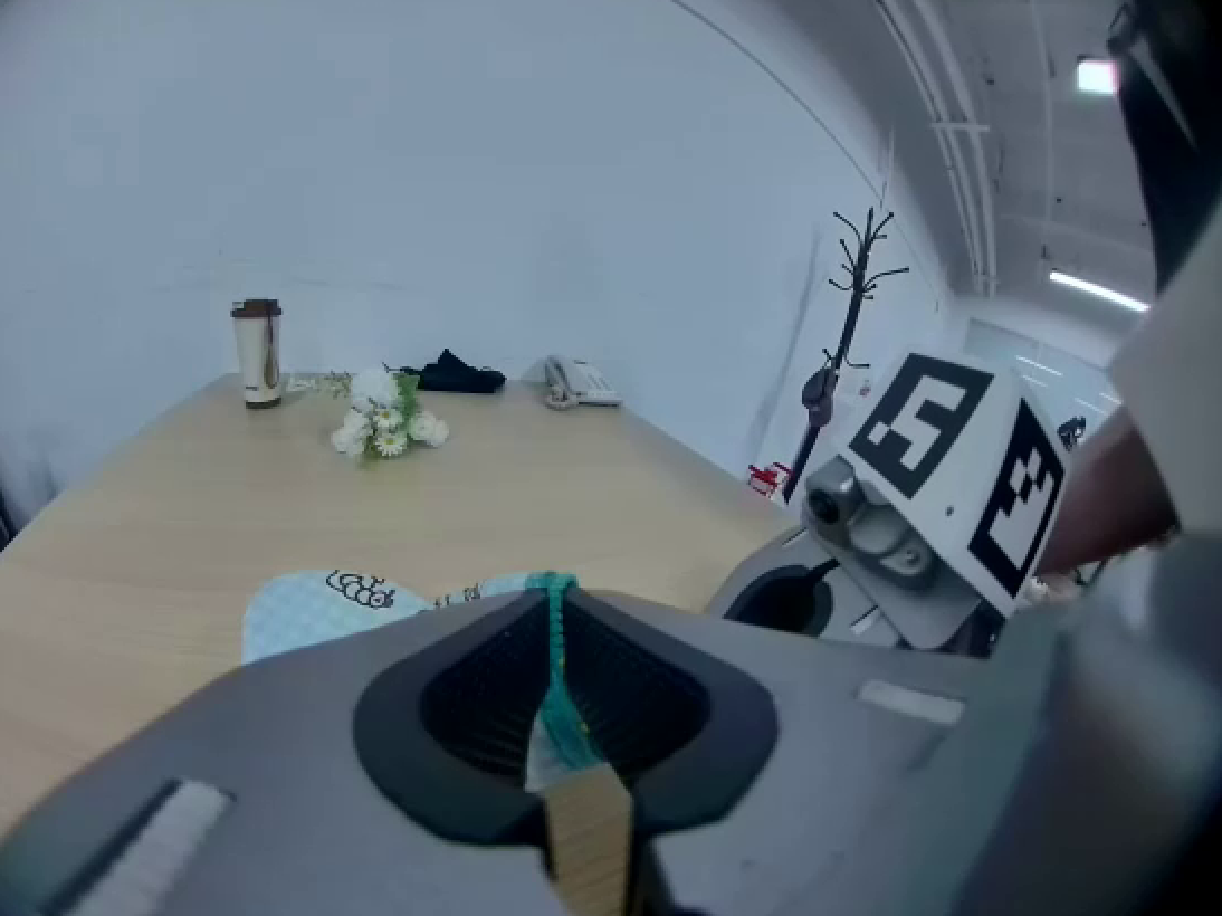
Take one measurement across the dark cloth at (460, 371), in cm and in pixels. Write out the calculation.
Physical size ≈ 23.0 cm
Edge pixels: (414, 369), (503, 373)
Size in pixels = √((503 - 414)² + (373 - 369)²) = 89 px
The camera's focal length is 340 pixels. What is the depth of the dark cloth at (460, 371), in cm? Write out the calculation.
Distance = focal length × physical size / size in pixels = 340 × 23.0 / 89 = 87.9 cm
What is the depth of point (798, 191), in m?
1.139
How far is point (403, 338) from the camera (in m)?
0.795
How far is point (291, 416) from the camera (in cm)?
48.5
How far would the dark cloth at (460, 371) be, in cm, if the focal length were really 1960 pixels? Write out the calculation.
Distance = focal length × physical size / size in pixels = 1960 × 23.0 / 89 = 506.5 cm
